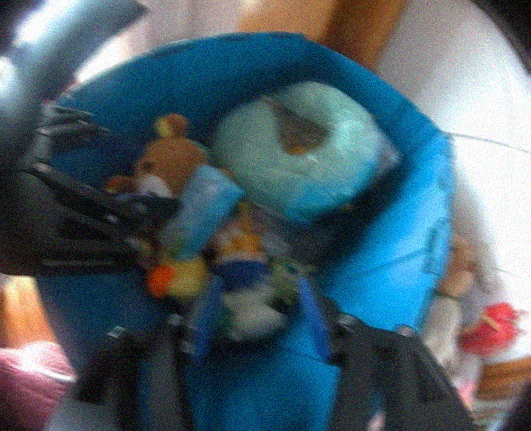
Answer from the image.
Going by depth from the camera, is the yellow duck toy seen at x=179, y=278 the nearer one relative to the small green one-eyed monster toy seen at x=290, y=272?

yes

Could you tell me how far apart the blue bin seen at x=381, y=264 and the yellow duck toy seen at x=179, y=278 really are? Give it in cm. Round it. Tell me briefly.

About 22 cm, straight-line.

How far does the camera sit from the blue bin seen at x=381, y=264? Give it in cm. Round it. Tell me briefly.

17 cm or so.

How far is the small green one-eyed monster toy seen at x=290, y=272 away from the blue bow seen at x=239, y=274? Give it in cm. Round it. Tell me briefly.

roughly 10 cm

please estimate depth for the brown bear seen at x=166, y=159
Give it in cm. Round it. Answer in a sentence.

Its depth is about 22 cm.

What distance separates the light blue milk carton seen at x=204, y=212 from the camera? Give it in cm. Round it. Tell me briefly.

Somewhere near 21 cm.

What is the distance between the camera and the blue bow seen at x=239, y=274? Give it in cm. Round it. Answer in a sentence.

The camera is 22 cm from the blue bow seen at x=239, y=274.

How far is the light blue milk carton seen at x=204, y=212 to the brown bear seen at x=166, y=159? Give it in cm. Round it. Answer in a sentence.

It comes to 9 cm.

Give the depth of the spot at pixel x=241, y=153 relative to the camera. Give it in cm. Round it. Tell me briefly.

Roughly 28 cm.

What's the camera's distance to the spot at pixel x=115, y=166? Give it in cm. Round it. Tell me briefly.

25 cm or so.

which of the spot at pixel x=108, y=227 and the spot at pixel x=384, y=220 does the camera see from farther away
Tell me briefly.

The spot at pixel x=384, y=220, by depth.

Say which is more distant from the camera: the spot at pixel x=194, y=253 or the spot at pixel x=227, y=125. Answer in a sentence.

The spot at pixel x=227, y=125 sits farther back.

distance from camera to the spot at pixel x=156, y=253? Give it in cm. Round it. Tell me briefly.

Somewhere near 25 cm.

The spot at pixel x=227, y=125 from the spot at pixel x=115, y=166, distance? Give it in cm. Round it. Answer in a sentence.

It comes to 19 cm.

